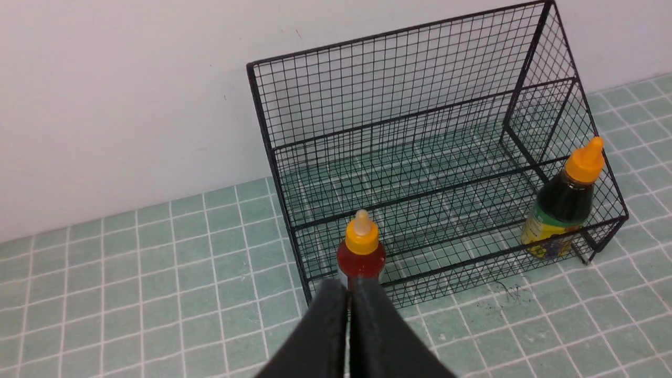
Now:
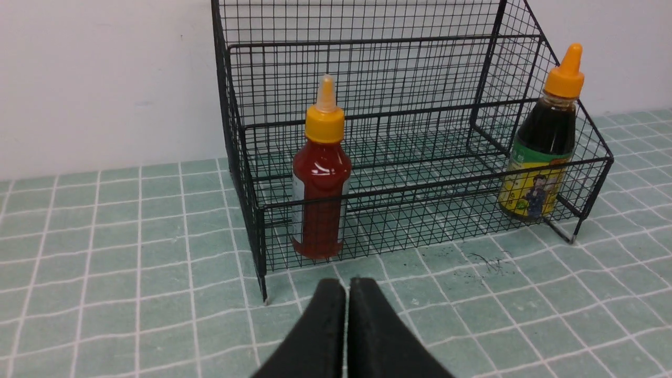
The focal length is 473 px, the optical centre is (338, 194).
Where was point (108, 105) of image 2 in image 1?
[168, 156]
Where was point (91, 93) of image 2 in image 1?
[153, 151]
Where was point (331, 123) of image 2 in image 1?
[367, 243]
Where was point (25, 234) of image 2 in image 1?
[125, 278]
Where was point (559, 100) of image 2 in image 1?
[577, 182]
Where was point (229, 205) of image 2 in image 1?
[282, 235]
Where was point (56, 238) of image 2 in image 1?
[150, 281]
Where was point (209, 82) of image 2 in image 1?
[252, 125]
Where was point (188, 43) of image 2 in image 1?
[230, 101]
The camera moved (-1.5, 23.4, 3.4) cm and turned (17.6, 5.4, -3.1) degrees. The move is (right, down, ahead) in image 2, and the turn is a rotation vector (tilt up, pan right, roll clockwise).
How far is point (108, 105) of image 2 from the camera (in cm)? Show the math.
Same point in image 1: (168, 156)
Lens distortion: small
Corrected for the turn = (168, 156) rotated by (-17.6, -5.4, 3.1) degrees = (110, 294)
Parallax in y = 294 − 105 = 189 px
Pixels from centre = 294 − 194 = 100 px
Depth = (focal length × move down − pixels from centre × move ahead) ÷ parallax = (473 × 23.4 − 100 × 3.4) ÷ 189 = (11068.2 − 340) ÷ 189 = 10728.2 ÷ 189 = 56.8 cm
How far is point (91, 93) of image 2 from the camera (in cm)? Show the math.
Same point in image 1: (153, 151)
Lens distortion: small
Corrected for the turn = (153, 151) rotated by (-17.6, -5.4, 3.1) degrees = (94, 287)
Parallax in y = 287 − 93 = 194 px
Pixels from centre = 287 − 194 = 93 px
Depth = (focal length × move down − pixels from centre × move ahead) ÷ parallax = (473 × 23.4 − 93 × 3.4) ÷ 194 = (11068.2 − 316.2) ÷ 194 = 10752 ÷ 194 = 55.4 cm
